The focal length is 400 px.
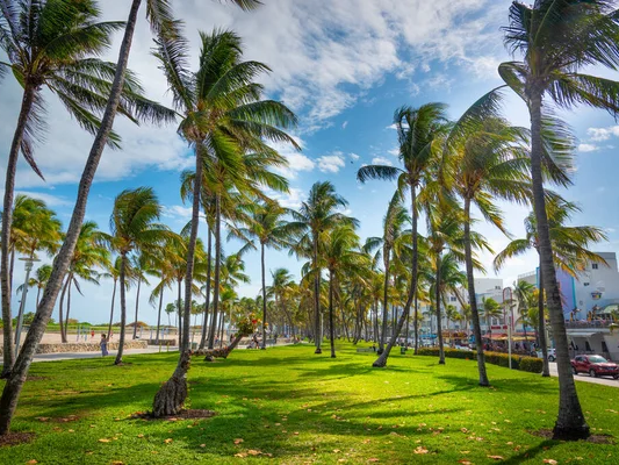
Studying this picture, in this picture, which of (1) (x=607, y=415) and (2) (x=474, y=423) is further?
(1) (x=607, y=415)

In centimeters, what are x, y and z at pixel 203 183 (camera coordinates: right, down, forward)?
(-478, -223, 1824)

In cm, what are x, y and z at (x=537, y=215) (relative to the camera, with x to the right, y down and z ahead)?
(479, -35, 843)

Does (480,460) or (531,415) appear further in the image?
(531,415)

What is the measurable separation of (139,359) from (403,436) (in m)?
20.5

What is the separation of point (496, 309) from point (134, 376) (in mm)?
70053

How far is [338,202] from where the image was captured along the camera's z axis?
31.4 metres

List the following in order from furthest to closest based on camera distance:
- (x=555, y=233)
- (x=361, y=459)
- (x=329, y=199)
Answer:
(x=329, y=199), (x=555, y=233), (x=361, y=459)

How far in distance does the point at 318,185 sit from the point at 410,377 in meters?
18.0

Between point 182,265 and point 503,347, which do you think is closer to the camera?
point 182,265

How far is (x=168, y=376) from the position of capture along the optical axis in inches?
603

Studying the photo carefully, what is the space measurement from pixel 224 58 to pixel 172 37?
363 cm

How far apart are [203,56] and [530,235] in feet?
64.0

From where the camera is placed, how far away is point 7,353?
1246 cm

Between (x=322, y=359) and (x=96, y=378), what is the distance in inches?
577

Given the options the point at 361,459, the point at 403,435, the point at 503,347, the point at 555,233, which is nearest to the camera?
the point at 361,459

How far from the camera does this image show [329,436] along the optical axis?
6849 millimetres

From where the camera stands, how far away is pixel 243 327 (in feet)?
66.9

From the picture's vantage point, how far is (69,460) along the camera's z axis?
525 cm

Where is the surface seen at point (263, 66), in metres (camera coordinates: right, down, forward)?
(-1.47, -5.26, 12.78)

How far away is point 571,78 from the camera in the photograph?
8755 mm

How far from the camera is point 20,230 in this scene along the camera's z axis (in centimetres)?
2622

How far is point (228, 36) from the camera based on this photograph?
14.2 m
